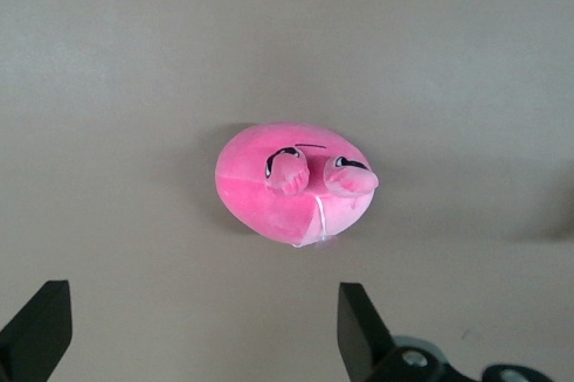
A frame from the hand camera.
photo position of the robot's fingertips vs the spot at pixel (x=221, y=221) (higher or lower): lower
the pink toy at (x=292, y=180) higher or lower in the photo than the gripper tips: higher
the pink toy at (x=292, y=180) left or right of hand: right
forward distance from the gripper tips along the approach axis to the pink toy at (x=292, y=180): 11 in
